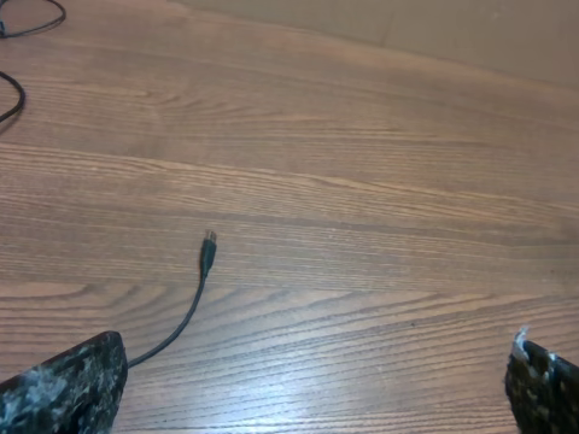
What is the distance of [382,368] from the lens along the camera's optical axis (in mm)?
369

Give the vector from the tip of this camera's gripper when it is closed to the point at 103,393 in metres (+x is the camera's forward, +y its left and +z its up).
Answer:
(-0.006, 0.048, -0.005)

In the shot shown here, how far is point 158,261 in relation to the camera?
38.9cm

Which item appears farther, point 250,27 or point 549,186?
point 250,27

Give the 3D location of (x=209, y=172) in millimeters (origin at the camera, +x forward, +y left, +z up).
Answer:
(468, 93, 52)

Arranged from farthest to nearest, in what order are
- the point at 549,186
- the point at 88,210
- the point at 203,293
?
the point at 549,186
the point at 88,210
the point at 203,293

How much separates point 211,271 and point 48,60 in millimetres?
367

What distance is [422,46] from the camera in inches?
30.01

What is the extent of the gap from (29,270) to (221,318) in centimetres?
17.1

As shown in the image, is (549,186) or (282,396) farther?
(549,186)

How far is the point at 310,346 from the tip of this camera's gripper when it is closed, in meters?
0.287

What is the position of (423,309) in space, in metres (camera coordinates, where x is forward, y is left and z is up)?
(0.418, -0.148, -0.101)

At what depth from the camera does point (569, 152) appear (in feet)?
2.235

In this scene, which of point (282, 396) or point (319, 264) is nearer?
point (282, 396)

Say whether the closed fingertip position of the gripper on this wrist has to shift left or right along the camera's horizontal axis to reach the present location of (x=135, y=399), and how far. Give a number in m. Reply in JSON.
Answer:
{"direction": "left", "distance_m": 0.127}

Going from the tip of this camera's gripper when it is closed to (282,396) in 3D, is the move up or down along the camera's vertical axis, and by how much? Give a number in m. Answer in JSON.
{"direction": "down", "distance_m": 0.120}

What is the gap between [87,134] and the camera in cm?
46.5

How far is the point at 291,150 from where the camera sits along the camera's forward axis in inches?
20.59

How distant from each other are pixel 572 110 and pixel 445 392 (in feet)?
2.404

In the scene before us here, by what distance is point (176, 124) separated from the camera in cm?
50.4

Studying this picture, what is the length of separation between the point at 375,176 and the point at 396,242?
10.7 cm

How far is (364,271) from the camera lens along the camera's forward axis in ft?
1.415

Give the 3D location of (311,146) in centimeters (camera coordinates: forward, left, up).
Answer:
(53.5, -3.1, 9.6)

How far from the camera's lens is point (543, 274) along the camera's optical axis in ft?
1.595

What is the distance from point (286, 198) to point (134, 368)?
0.237m

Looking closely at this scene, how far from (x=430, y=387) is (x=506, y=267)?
0.208 metres

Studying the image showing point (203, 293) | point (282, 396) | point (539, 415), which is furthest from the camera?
point (203, 293)
